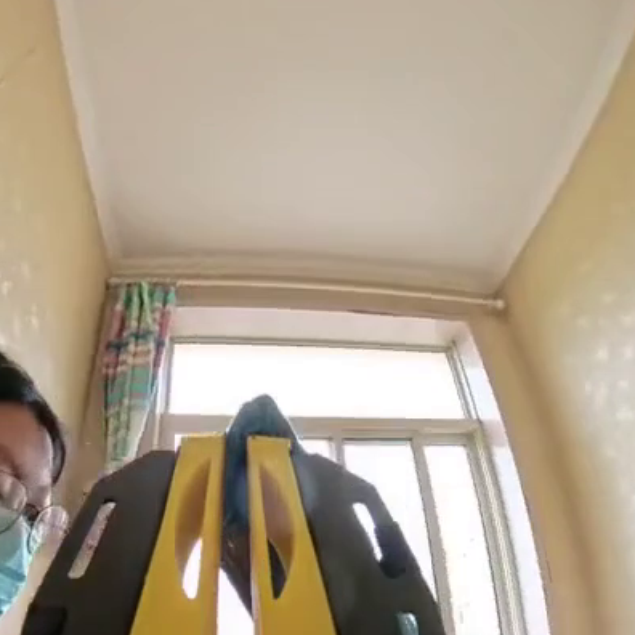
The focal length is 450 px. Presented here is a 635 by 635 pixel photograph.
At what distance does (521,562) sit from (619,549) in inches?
18.39

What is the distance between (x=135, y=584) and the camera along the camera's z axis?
6.2 centimetres

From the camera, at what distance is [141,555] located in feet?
0.224

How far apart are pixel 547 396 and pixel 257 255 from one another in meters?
1.705

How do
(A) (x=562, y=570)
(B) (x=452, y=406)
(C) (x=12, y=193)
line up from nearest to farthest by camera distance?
1. (C) (x=12, y=193)
2. (A) (x=562, y=570)
3. (B) (x=452, y=406)

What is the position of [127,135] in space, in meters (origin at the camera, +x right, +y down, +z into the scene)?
(-0.773, -0.833, 1.822)

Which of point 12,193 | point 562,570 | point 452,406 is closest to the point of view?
point 12,193

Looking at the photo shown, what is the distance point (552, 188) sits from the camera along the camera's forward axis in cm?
225.3

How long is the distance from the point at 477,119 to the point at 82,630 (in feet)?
7.432

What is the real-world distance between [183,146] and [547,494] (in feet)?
7.563

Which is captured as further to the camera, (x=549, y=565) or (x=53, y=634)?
(x=549, y=565)

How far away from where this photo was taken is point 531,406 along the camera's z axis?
7.570ft

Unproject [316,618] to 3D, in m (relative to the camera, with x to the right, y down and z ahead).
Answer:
(0.002, 0.048, 0.062)

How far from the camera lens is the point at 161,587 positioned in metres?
0.063

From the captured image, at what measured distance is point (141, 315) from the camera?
6.947 feet

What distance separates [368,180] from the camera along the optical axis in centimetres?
217.6

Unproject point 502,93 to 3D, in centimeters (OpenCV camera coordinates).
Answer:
(82.2, -100.4, 185.9)

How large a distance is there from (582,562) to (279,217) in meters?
2.198

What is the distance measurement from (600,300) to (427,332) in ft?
3.236

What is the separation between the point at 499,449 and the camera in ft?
7.157

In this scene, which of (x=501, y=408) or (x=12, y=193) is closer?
(x=12, y=193)

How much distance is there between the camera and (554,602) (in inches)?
62.60

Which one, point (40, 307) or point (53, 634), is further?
point (40, 307)
